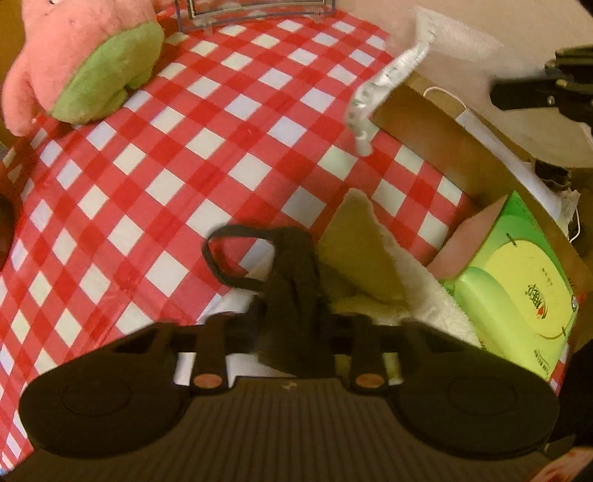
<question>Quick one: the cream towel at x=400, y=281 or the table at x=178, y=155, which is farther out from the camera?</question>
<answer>The table.</answer>
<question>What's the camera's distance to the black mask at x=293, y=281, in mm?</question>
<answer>Approx. 135 millimetres.</answer>
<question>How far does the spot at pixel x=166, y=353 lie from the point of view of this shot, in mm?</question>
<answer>Approx. 70 millimetres.</answer>
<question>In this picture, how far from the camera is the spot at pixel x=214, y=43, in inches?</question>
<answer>Approx. 11.0 inches.</answer>
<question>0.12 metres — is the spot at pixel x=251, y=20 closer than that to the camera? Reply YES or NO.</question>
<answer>NO.</answer>
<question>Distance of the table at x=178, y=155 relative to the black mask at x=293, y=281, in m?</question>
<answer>Approx. 0.170 metres.</answer>
